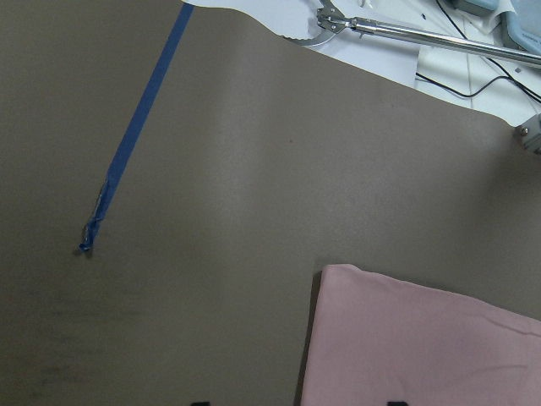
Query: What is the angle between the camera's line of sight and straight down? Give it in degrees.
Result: 30
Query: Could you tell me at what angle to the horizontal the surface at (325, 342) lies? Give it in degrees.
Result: 1
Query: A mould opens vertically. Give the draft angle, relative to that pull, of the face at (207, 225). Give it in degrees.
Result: 90
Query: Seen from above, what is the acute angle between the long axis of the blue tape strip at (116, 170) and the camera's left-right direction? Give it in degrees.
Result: 79
